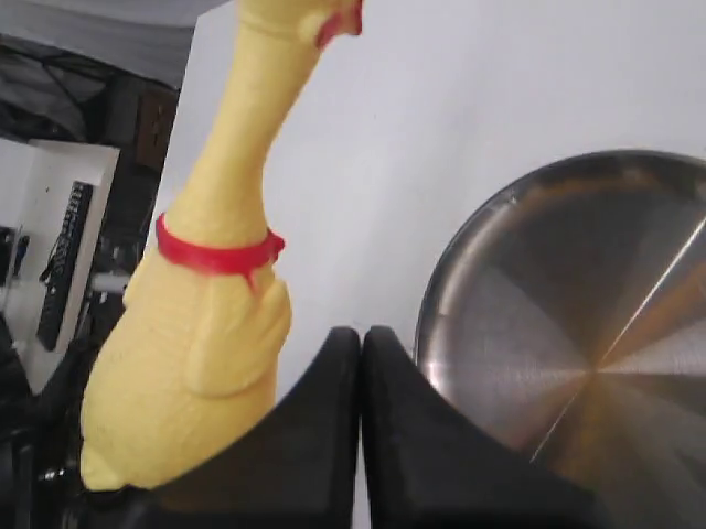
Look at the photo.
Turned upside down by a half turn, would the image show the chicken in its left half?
No

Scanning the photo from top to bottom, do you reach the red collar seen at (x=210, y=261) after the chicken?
No

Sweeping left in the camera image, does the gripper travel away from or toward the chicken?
Toward

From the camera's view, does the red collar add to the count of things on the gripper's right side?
No

